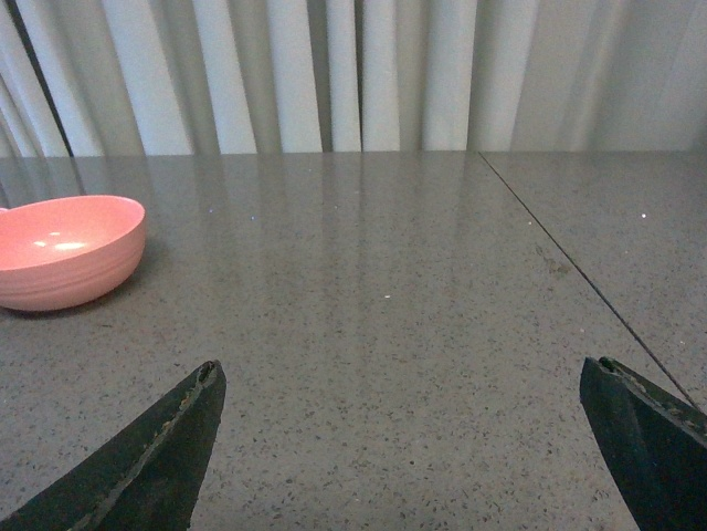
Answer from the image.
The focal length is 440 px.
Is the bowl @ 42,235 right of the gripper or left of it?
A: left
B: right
A
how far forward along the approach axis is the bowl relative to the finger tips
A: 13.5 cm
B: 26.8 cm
B
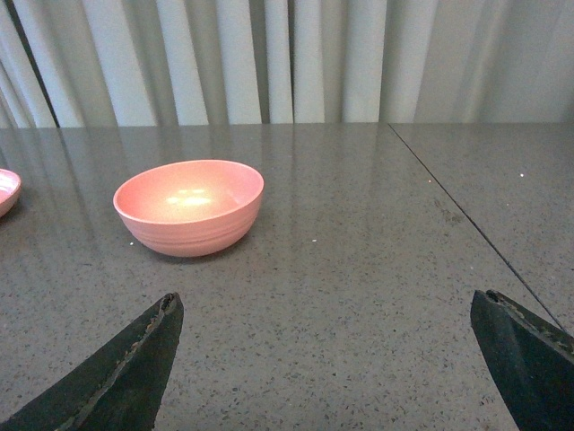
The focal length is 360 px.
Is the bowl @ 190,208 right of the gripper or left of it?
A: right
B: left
B
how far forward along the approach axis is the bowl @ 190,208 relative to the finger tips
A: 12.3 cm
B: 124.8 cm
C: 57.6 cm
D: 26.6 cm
D
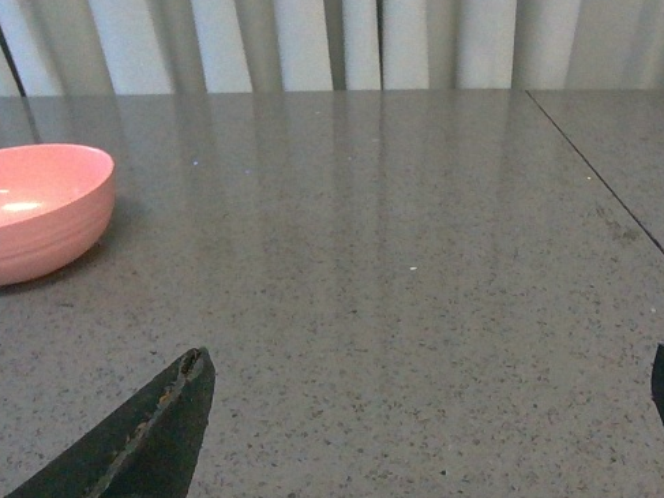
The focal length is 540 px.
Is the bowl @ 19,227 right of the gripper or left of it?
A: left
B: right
A
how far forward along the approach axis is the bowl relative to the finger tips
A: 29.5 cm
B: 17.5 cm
B
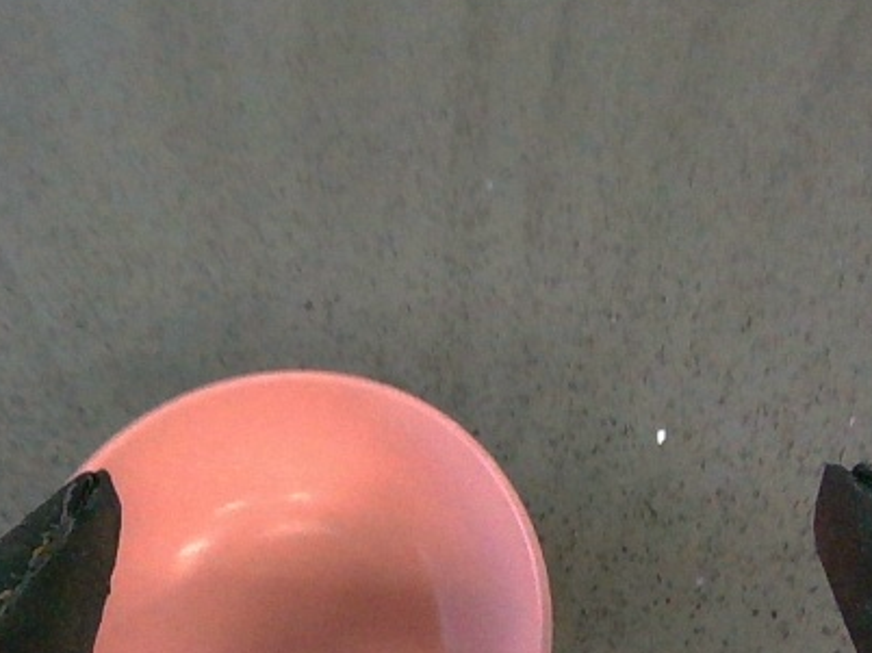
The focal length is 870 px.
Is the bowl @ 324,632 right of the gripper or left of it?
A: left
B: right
A
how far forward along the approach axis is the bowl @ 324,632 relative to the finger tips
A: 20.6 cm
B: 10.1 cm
B
